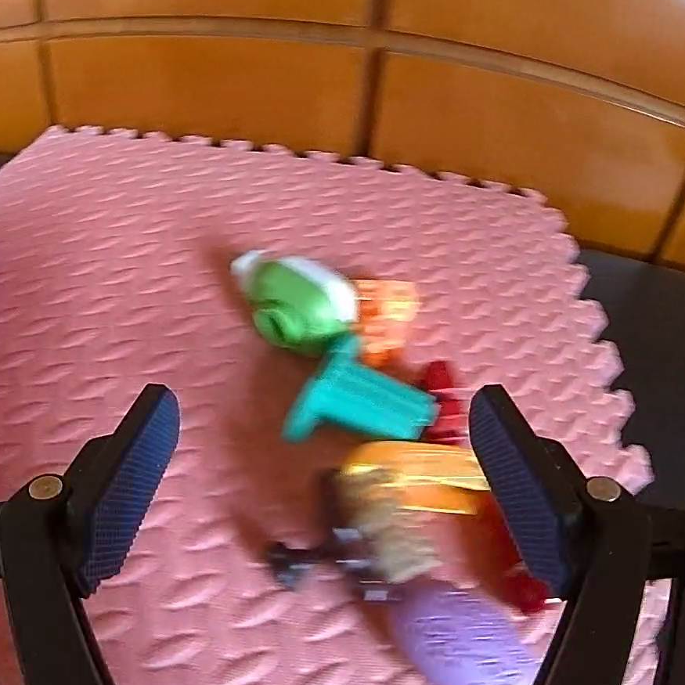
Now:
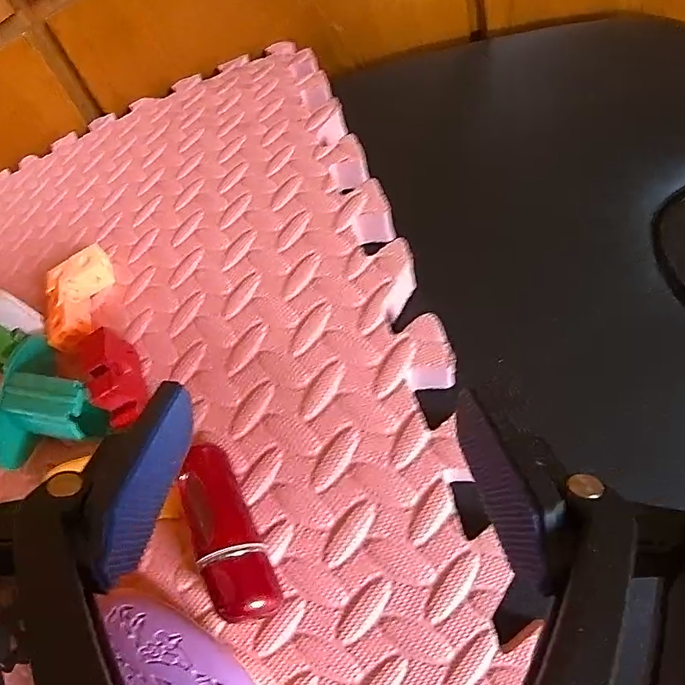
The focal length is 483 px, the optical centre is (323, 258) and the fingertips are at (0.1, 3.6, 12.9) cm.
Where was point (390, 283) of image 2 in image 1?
[621, 417]
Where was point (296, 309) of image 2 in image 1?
[561, 409]
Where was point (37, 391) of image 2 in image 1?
[384, 388]
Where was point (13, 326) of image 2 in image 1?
[346, 317]
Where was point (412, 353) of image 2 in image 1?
[630, 465]
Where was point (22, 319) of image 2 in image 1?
[355, 313]
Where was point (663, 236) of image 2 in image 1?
out of view
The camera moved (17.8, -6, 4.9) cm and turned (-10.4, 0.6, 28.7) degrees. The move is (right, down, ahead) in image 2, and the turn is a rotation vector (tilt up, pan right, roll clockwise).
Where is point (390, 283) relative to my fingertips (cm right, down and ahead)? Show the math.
Same point in image 1: (621, 417)
Lens distortion: too large to triangulate
Depth by eye ≈ 22.3 cm
Right of the camera = (x − centre x) × depth / focal length = (390 − 323) × 22.3 / 483 = 3.1 cm
Down from the camera = (y − centre y) × depth / focal length = (283 − 258) × 22.3 / 483 = 1.2 cm
From the fingertips = (right, down, depth) − fingertips = (3.1, 1.2, 22.3) − (0.1, 3.6, 12.9) = (3.0, -2.4, 9.4) cm
Between the fingers? no
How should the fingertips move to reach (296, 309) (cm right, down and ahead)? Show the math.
Same point in image 1: (561, 409)
Lens distortion: too large to triangulate
Depth by eye ≈ 22.6 cm
Right of the camera = (x − centre x) × depth / focal length = (296 − 323) × 22.6 / 483 = -1.3 cm
Down from the camera = (y − centre y) × depth / focal length = (309 − 258) × 22.6 / 483 = 2.4 cm
From the fingertips = (right, down, depth) − fingertips = (-1.3, 2.4, 22.6) − (0.1, 3.6, 12.9) = (-1.4, -1.2, 9.7) cm
Between the fingers? no
